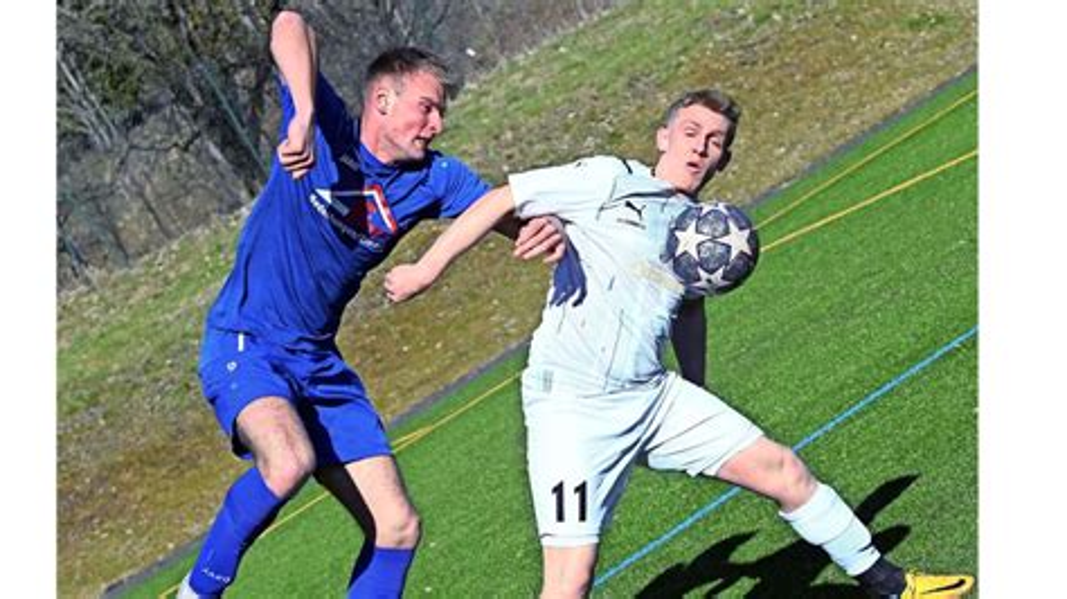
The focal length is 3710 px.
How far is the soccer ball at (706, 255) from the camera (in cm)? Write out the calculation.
Edges: (711, 201), (711, 296)
Actual span ≈ 26.1 cm
Span in pixels = 296 − 201 = 95 px
Distance from the camera = focal length × actual span ÷ span in pixels = 3710 × 26.1 ÷ 95 = 1019.3 cm
